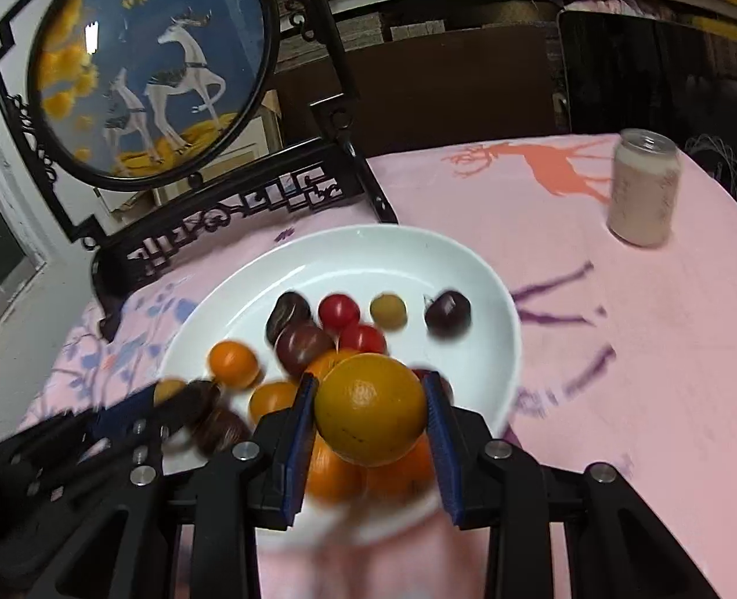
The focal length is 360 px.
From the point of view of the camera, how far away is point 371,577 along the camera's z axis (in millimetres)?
140

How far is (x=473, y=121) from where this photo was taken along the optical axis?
906 mm

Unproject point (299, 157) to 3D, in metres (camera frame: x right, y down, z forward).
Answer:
(-0.077, -0.158, 0.370)

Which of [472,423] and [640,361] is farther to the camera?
[640,361]

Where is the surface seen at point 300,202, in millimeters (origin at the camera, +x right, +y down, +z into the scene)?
(-81, -115, 409)

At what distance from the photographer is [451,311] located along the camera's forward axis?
21.9 cm

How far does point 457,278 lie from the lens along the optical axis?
0.248 metres

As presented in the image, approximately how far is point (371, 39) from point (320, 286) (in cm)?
93.6

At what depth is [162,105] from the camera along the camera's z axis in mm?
293

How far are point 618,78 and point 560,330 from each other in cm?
90.4

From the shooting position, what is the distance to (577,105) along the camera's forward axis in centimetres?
73.1

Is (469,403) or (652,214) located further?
(652,214)

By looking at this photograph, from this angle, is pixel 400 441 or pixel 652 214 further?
pixel 652 214

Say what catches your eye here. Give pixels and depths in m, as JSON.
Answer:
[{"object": "orange", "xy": [371, 417], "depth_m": 0.104}]

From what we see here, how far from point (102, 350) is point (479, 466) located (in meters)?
0.461

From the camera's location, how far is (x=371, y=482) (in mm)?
156

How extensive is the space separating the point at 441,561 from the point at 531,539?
12.6 cm

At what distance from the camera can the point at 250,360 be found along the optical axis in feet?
0.762
